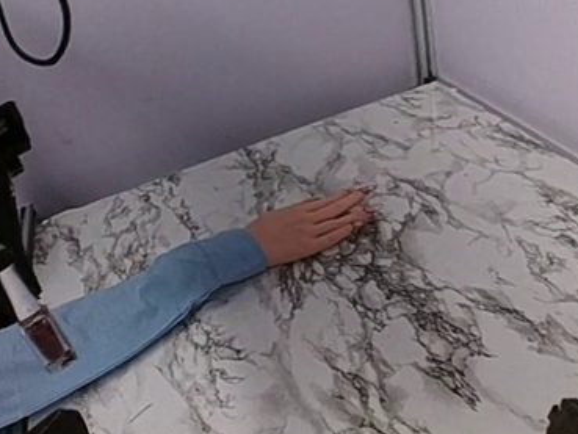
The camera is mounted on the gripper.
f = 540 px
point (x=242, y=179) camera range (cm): 75.8
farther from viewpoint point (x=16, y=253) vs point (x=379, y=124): point (x=379, y=124)
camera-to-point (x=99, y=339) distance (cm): 51.4
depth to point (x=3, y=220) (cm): 27.0
